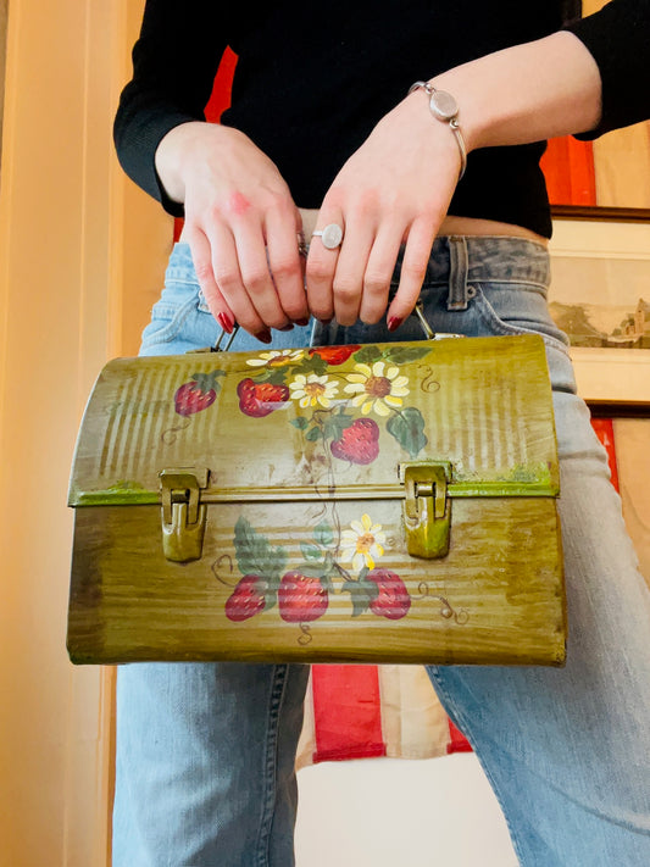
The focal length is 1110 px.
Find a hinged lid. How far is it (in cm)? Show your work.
Location: (322, 423)
Opposite edges: (81, 434), (549, 409)
Apparent size = √((549 - 81)² + (434 - 409)²) = 469 px
Physical size ≈ 26.2 cm
Distance = focal length × physical size / apparent size = 1110 × 26.2 / 469 = 62.0 cm
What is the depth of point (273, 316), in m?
0.67
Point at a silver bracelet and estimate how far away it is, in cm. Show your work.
Location: (445, 115)
Opposite edges: (427, 82), (466, 167)
Apparent size = √((466 - 427)² + (167 - 82)²) = 94 px
Physical size ≈ 5.3 cm
Distance = focal length × physical size / apparent size = 1110 × 5.3 / 94 = 62.6 cm
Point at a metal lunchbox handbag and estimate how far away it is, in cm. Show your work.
Location: (320, 507)
Opposite edges: (75, 518), (557, 493)
Apparent size = √((557 - 75)² + (518 - 493)²) = 483 px
Physical size ≈ 26.3 cm
Distance = focal length × physical size / apparent size = 1110 × 26.3 / 483 = 60.4 cm
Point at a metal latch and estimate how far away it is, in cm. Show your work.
Location: (183, 512)
Opposite edges: (182, 562), (183, 467)
Apparent size = √((183 - 182)² + (562 - 467)²) = 95 px
Physical size ≈ 5.2 cm
Distance = focal length × physical size / apparent size = 1110 × 5.2 / 95 = 60.8 cm
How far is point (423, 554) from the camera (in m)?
0.58
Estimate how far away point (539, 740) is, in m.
0.60
